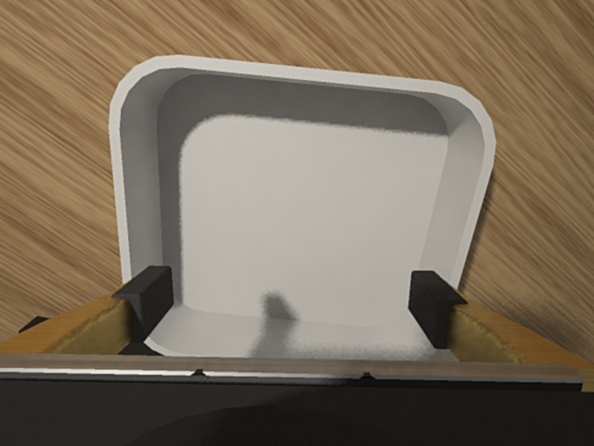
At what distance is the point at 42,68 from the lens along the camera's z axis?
0.688ft

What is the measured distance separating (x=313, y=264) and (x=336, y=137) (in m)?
0.09

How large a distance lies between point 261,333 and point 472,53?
22.4cm

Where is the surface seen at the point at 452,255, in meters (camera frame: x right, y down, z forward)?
(0.089, 0.018, 0.197)

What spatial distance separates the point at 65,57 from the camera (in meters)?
0.21

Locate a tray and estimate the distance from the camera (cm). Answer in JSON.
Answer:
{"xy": [293, 203], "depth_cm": 23.1}

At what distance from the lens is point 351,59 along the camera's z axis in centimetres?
20.4

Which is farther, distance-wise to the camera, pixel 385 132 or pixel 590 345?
pixel 590 345

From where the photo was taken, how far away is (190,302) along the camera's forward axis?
260 millimetres

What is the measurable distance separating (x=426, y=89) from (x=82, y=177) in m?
0.22

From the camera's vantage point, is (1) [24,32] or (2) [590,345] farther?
(2) [590,345]

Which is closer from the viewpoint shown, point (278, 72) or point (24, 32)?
point (278, 72)

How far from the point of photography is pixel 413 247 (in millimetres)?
241

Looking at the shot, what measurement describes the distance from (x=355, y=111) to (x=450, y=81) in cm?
5.9

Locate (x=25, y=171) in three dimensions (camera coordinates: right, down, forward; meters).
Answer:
(-0.183, -0.035, 0.232)

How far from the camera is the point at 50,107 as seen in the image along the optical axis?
21.7 cm

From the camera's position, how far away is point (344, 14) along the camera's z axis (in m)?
0.20

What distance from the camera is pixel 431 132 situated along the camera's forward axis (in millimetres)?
214
